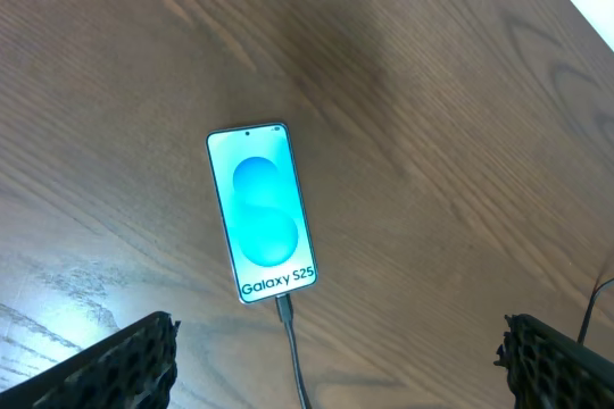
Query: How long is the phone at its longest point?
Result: 14.4 cm
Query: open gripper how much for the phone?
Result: 6.7 cm
